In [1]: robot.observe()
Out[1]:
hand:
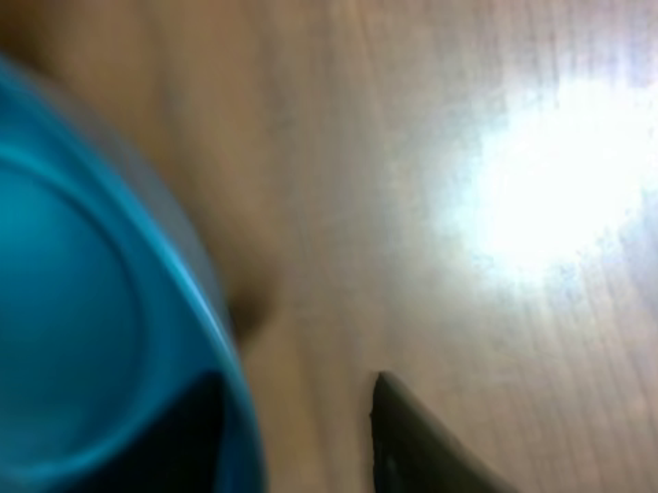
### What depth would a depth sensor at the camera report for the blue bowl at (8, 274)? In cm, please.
Approximately 10.9 cm.

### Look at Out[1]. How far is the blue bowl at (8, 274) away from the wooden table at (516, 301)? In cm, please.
They're about 14.0 cm apart.

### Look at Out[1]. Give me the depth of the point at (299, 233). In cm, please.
Estimated at 12.0 cm.

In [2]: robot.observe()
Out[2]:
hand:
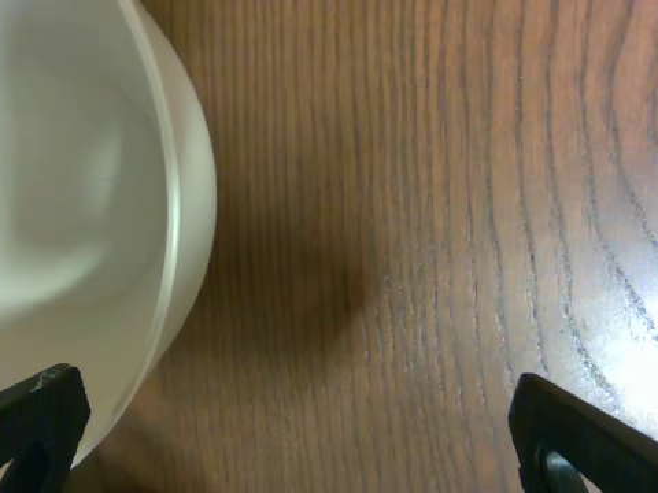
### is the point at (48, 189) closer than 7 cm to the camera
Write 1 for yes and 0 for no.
0

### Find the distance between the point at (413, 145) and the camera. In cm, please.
It's roughly 14.2 cm from the lens.

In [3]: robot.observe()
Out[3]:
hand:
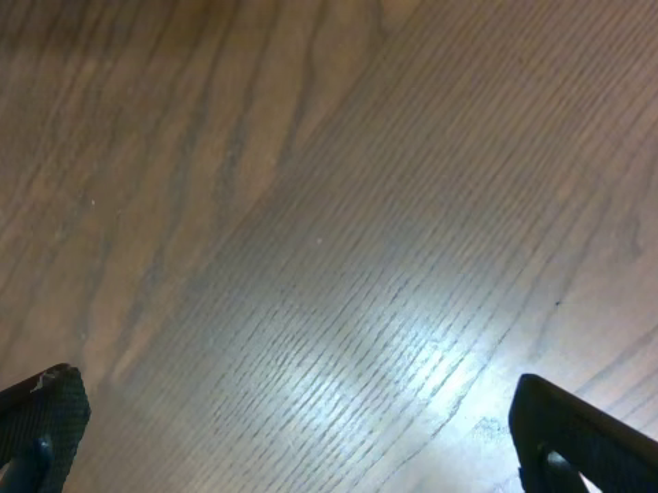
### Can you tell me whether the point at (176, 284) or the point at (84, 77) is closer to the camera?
Looks like the point at (84, 77).

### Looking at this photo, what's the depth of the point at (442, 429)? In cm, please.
It's about 26.2 cm away.

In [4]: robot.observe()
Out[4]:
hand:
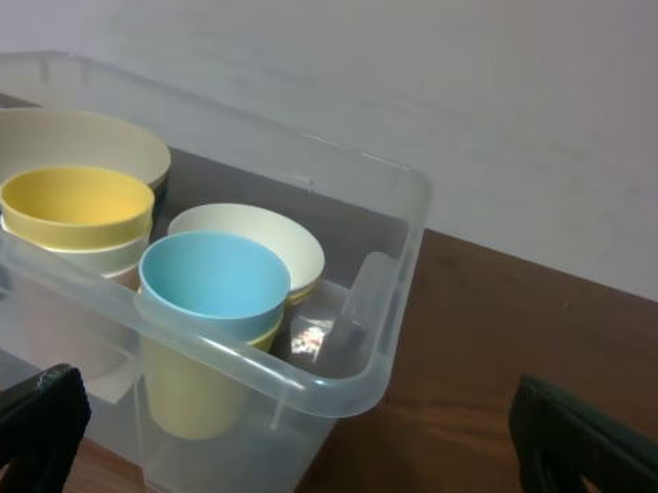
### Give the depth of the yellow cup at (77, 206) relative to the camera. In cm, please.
The camera is 24.6 cm from the yellow cup at (77, 206).

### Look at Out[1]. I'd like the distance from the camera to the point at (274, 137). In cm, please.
It's roughly 11.2 cm from the lens.

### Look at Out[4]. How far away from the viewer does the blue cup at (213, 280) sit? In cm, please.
Approximately 24.7 cm.

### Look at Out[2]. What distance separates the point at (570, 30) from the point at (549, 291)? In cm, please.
Just about 7.6 cm.

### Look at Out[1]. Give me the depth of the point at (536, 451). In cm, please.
About 15.3 cm from the camera.

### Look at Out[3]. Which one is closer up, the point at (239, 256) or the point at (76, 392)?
The point at (76, 392), by the look of it.

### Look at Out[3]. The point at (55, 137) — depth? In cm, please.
Roughly 19.2 cm.

